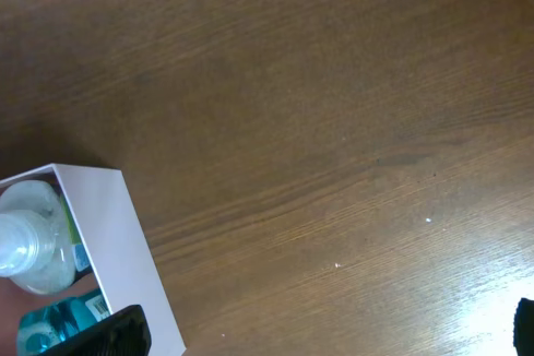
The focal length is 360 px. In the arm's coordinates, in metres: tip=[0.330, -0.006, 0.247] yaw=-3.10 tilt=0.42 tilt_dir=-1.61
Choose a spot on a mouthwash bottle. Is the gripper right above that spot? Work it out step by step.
Mouthwash bottle: pixel (55, 322)
Going straight down, the gripper lands at: (309, 229)
Offset right in the picture: about -0.170 m
Offset up in the picture: about -0.051 m
Picture right, in the arm's axes = (cos(yaw), sin(yaw)) = (cos(-3.10), sin(-3.10)) = (-0.999, -0.042)
Picture up, in the arm's axes = (-sin(yaw), cos(yaw)) = (0.042, -0.999)
Move = offset right * picture right + offset up * picture up = -0.170 * (-0.999, -0.042) + (-0.051) * (0.042, -0.999) = (0.168, 0.058) m
New position = tip + move = (0.330, -0.006) + (0.168, 0.058) = (0.498, 0.052) m
Length of the move = sqrt(0.168^2 + 0.058^2) = 0.178 m
Lined up (within 0.02 m)? 0.178 >= 0.02, so no
